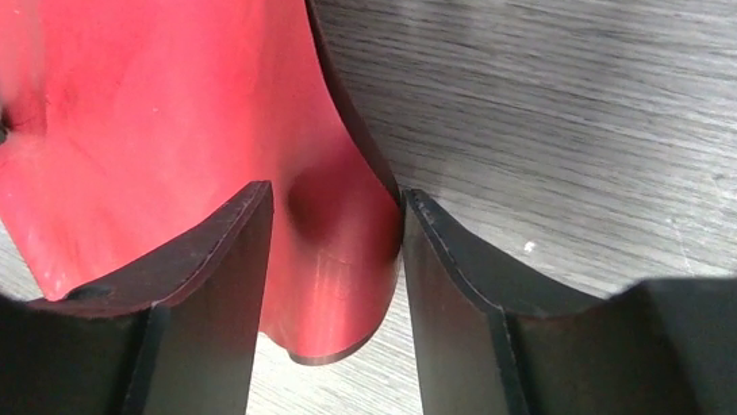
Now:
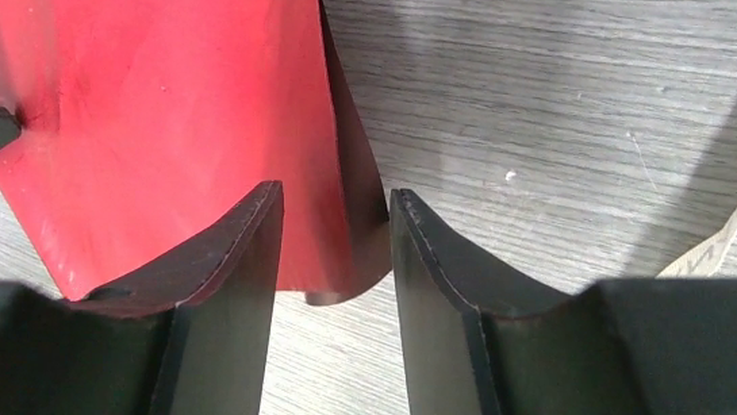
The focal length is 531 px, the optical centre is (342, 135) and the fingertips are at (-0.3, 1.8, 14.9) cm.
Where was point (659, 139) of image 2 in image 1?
[704, 230]
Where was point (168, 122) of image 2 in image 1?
[157, 134]
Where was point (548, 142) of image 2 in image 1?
[575, 217]
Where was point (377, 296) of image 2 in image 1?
[375, 347]
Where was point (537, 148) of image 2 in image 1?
[562, 221]
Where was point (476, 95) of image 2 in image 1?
[498, 157]
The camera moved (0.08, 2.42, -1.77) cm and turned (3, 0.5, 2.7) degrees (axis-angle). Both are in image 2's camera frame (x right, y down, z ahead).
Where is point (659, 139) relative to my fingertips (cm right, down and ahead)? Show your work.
Same point in image 1: (704, 230)
Lens distortion: small
Without the rotation = (704, 230) rotated by (-3, -0.5, -2.7) degrees = (706, 241)
Disparity in y = 241 - 139 = 102 px
Pixels from centre = 241 - 135 = 106 px
Depth = (focal length * move down - pixels from centre * move ahead) / disparity = (531 * 2.42 - 106 * (-1.77)) / 102 = (1285.02 - (-187.62)) / 102 = 1472.64 / 102 = 14.4 cm
Right of the camera = (x - centre x) * depth / focal length = (659 - 342) * 14.4 / 531 = 8.6 cm
Down from the camera = (y - centre y) * depth / focal length = (139 - 135) * 14.4 / 531 = 0.1 cm
Offset = (right, down, depth) - fingertips = (8.6, 0.1, 14.4) - (-0.3, 1.8, 14.9) = (8.9, -1.7, -0.5) cm
Between the fingers? no
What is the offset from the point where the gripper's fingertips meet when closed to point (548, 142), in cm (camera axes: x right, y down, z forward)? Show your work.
Same point in image 1: (575, 217)
Lens distortion: small
Without the rotation = (575, 217) rotated by (-3, -0.5, -2.7) degrees = (576, 234)
Disparity in y = 234 - 142 = 92 px
Pixels from centre = 234 - 135 = 99 px
Depth = (focal length * move down - pixels from centre * move ahead) / disparity = (531 * 2.42 - 99 * (-1.77)) / 92 = (1285.02 - (-175.23)) / 92 = 1460.25 / 92 = 15.9 cm
Right of the camera = (x - centre x) * depth / focal length = (548 - 342) * 15.9 / 531 = 6.2 cm
Down from the camera = (y - centre y) * depth / focal length = (142 - 135) * 15.9 / 531 = 0.2 cm
Offset = (right, down, depth) - fingertips = (6.2, 0.2, 15.9) - (-0.3, 1.8, 14.9) = (6.5, -1.6, 1.0) cm
Between the fingers? no
